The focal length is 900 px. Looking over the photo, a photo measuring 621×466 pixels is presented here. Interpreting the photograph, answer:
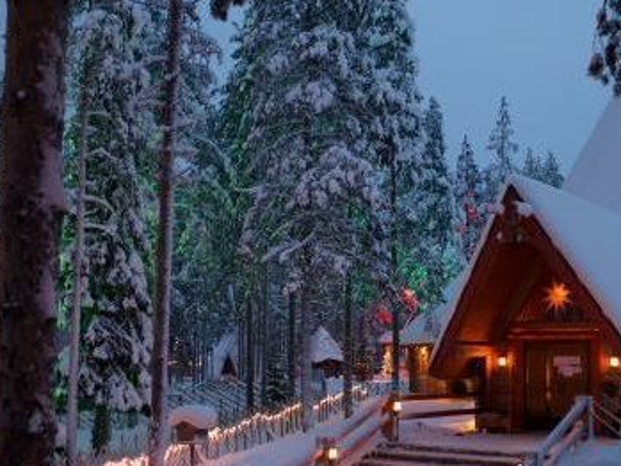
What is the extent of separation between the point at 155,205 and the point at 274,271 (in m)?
11.6

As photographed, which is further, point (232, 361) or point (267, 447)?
point (232, 361)

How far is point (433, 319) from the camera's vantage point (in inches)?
1881

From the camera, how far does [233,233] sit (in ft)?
121

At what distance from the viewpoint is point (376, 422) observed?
2048 cm

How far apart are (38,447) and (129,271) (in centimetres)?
2338

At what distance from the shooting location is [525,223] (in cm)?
1956

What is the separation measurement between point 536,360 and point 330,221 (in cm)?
816

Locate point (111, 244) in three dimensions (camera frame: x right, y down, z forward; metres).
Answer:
(-6.14, 0.36, 27.86)

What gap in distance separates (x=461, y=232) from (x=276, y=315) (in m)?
13.2

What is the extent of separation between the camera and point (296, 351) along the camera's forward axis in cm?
4594

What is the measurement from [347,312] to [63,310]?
9.52 meters

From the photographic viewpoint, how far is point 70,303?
28.2 meters

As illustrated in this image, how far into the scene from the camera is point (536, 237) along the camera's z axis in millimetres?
19378

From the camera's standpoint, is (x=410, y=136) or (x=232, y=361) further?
(x=232, y=361)

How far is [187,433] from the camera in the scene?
20562mm

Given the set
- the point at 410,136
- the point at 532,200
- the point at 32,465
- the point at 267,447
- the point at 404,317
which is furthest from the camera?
the point at 404,317

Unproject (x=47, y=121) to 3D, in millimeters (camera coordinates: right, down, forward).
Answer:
(-1415, -597, 4883)

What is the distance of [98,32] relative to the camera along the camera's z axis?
887 inches

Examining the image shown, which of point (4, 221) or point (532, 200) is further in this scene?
point (532, 200)

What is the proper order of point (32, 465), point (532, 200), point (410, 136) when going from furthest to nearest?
point (410, 136)
point (532, 200)
point (32, 465)

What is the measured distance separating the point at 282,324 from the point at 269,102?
34.4 metres

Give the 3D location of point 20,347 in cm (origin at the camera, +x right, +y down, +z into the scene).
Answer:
(-150, 59, 467)
